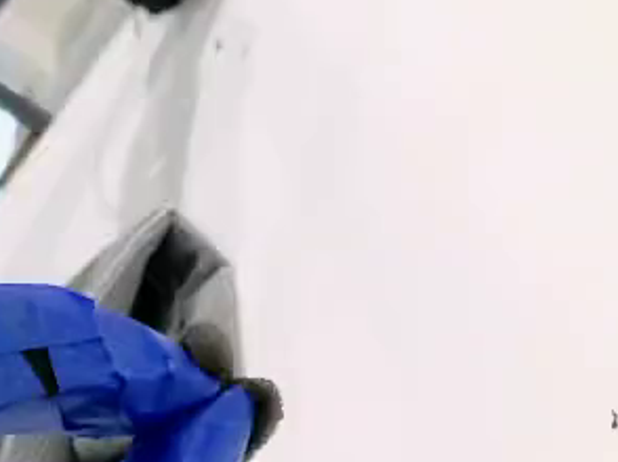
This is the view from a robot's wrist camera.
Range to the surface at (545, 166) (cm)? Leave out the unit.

19.0

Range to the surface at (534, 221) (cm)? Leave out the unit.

18.3

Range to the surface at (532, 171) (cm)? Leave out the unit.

19.2

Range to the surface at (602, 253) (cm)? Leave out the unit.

16.6

